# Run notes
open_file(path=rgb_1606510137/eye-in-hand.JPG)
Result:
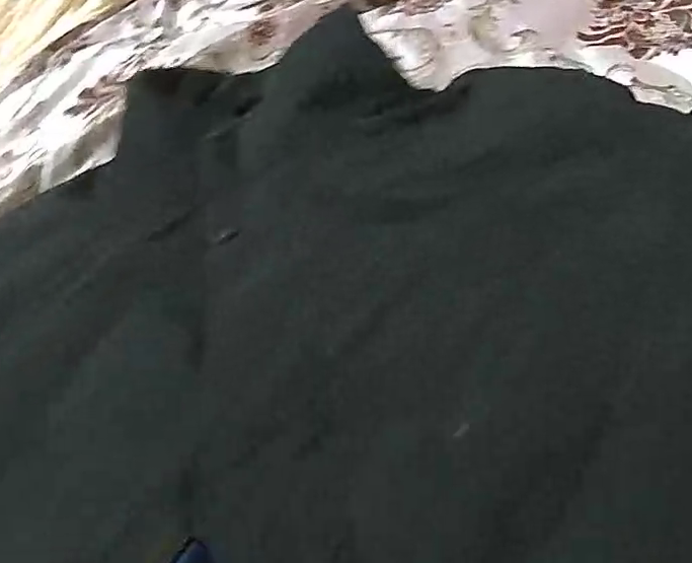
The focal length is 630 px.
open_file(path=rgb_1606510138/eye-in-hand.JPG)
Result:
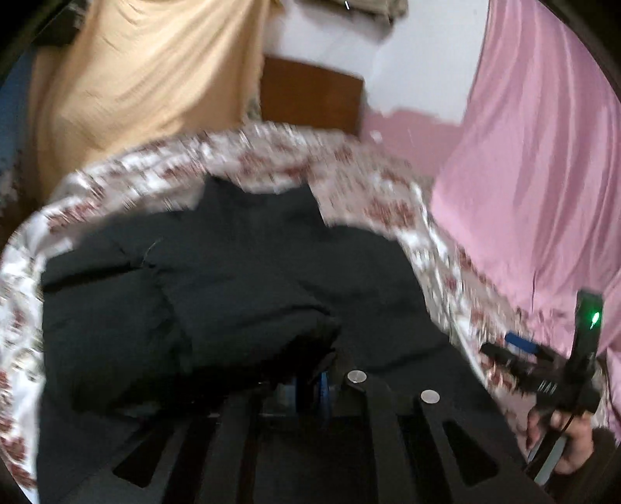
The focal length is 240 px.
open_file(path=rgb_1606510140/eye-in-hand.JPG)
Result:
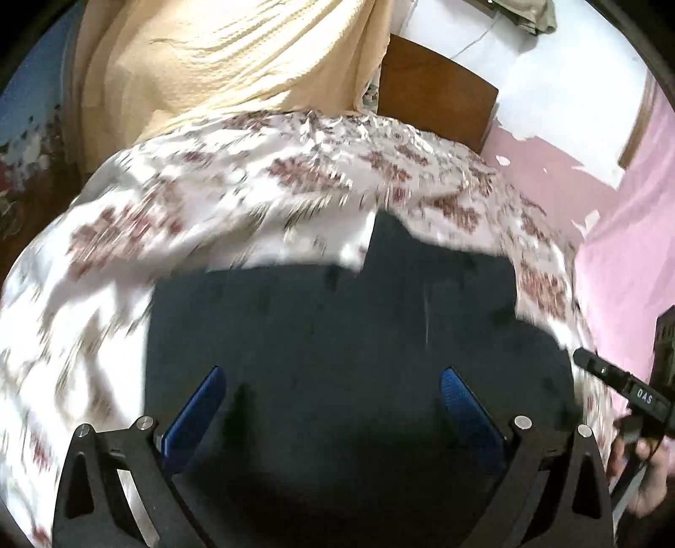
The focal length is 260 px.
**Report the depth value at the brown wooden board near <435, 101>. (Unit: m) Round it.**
1.01 m

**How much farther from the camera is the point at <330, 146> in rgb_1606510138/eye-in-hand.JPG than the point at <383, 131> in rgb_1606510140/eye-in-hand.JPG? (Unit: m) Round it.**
0.16 m

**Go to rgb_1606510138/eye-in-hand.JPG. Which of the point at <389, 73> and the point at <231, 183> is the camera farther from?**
the point at <389, 73>

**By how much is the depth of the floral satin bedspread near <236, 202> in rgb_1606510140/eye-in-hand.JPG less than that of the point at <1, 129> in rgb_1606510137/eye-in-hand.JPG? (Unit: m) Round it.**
0.35 m

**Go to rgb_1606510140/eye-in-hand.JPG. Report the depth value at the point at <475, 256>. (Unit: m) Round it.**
0.30 m

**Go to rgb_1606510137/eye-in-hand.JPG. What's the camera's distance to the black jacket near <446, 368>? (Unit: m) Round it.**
0.25 m

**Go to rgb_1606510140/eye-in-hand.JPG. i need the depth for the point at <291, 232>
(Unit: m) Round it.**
0.31 m

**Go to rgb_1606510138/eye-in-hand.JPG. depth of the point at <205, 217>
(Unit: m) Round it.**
0.34 m

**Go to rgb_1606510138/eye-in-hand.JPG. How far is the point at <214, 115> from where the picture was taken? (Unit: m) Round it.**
0.96 m

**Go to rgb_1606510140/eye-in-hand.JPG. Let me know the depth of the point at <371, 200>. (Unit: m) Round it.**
0.39 m

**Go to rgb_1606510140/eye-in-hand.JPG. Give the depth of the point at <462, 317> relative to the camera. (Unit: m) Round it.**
0.25 m

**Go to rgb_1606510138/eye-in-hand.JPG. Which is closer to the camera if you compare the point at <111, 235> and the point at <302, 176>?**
the point at <111, 235>

